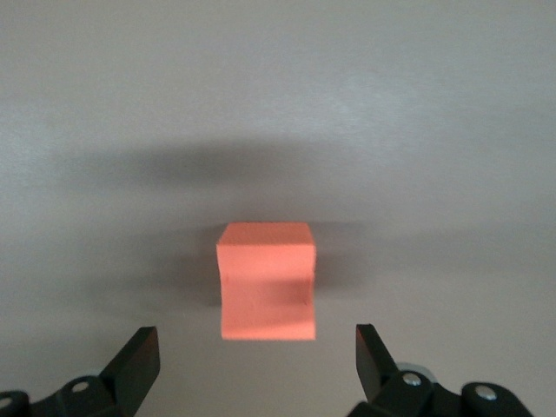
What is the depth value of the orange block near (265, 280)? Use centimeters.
Estimated at 20.4cm.

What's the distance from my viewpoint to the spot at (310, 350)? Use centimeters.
That's 28.1cm.

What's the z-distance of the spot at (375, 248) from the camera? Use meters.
0.263m from the camera.

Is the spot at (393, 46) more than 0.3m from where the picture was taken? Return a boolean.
False

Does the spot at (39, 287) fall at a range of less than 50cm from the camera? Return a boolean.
True

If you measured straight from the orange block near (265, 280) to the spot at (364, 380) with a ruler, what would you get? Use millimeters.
Just about 85mm.

